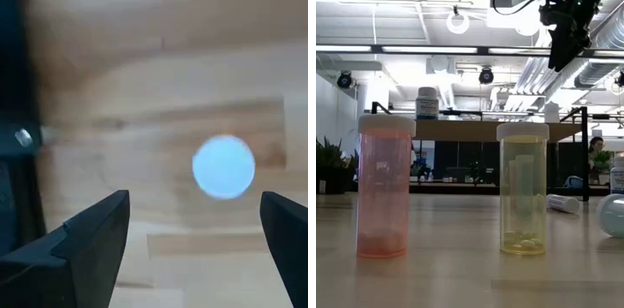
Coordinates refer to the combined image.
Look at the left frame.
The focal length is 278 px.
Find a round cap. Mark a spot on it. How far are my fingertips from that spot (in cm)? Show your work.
Where the fingertips would meet: pixel (201, 204), depth ≈ 11.0 cm
Round cap: pixel (223, 167), depth ≈ 12.0 cm
Ahead = object depth − fingertip depth = 12.0 − 11.0 = 1.0 cm
Right of the fingertips ≈ 1.1 cm
Down from the fingertips ≈ -1.4 cm
Distance = √(ahead² + right² + down²) = √(1.0² + 1.1² + (-1.4)²) = 2.0 cm
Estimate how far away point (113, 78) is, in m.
0.186
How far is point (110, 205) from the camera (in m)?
0.089
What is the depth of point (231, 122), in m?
0.176
